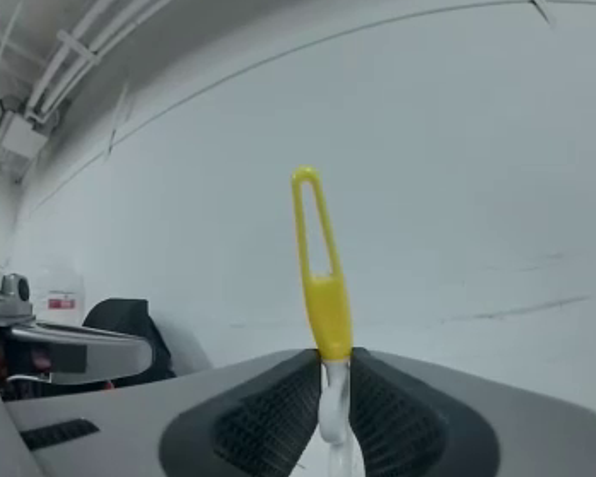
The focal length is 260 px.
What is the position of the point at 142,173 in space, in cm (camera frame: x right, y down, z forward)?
(-88.2, -35.0, 134.8)

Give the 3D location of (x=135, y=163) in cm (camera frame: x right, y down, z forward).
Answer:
(-98.3, -43.2, 141.8)

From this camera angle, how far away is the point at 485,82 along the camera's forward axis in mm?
620

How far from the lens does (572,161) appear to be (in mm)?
468

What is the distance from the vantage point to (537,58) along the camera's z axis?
0.537 metres

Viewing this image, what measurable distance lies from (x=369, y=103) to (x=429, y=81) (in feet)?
0.731

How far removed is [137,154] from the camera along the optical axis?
1429 millimetres

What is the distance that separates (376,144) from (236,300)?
697 millimetres

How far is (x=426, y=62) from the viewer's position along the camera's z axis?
72.7cm

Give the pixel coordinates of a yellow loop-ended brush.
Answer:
[325,279]

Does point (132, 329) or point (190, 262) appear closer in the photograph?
point (132, 329)

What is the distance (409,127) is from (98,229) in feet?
6.040

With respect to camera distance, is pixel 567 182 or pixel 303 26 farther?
pixel 303 26

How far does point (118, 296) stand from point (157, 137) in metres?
0.888

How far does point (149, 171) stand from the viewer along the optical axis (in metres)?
1.315

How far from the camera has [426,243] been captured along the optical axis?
0.639 meters

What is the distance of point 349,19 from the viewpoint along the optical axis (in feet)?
3.014

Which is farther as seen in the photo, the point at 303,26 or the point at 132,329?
the point at 303,26
